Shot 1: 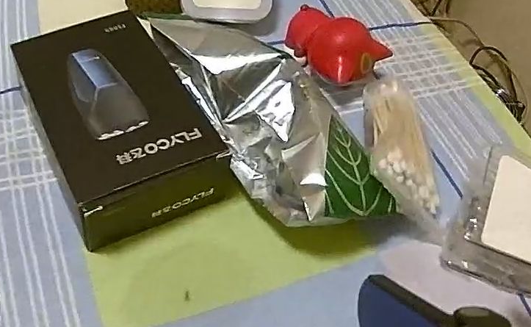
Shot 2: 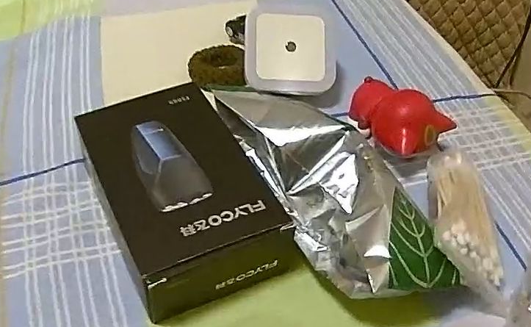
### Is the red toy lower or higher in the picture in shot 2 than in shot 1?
lower

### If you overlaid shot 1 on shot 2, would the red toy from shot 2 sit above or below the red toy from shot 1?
below

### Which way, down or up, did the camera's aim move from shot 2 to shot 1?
down

